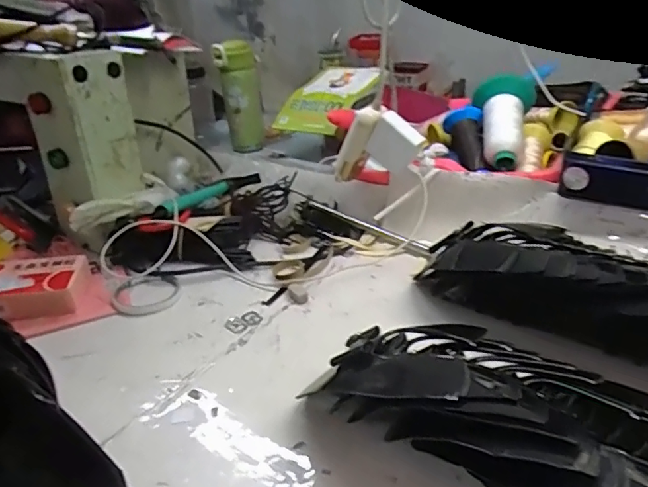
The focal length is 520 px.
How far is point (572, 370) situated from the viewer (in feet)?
1.426

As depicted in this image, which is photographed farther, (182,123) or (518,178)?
(182,123)

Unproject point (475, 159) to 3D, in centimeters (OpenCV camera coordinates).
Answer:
(21.8, -12.1, 74.6)

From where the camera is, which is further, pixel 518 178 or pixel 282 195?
pixel 282 195

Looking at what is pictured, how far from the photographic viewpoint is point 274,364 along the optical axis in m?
0.554

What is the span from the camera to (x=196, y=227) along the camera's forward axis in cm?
73.5

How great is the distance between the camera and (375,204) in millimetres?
797

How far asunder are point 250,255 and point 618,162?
475 millimetres

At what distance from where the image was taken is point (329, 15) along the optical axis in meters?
2.066

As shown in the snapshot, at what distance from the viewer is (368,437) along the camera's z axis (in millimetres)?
448

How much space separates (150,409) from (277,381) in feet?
0.413

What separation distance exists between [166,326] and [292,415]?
21.4cm

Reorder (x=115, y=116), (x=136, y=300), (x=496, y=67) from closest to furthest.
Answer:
(x=136, y=300), (x=115, y=116), (x=496, y=67)

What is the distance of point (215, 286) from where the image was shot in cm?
69.4

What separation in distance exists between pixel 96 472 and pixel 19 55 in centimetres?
57.0

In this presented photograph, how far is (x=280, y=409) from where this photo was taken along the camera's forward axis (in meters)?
0.495

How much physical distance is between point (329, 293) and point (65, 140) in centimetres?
42.7

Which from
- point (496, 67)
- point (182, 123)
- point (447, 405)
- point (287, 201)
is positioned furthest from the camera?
point (496, 67)

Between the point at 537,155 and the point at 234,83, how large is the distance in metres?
0.548

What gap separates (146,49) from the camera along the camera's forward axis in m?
0.760

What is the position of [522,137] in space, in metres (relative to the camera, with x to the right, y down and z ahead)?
(0.281, -0.150, 0.734)

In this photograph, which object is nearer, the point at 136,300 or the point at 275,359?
the point at 275,359

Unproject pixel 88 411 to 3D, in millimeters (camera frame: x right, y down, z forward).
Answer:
(-240, 171, 527)
